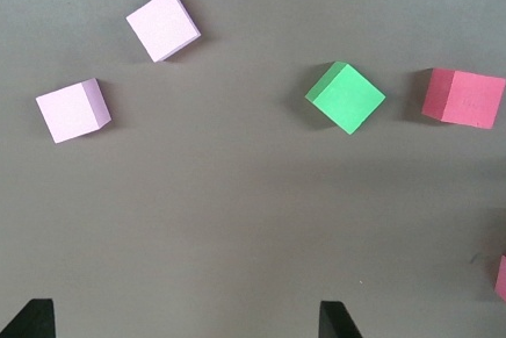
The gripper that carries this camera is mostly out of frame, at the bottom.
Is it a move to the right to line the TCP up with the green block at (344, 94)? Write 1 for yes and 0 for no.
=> 1
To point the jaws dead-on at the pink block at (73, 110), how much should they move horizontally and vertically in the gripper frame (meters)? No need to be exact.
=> 0.16 meters left / 0.08 meters up.
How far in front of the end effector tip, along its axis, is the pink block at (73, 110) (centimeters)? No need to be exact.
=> 39 centimeters.
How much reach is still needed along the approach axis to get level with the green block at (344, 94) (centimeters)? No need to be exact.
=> 37 centimeters.
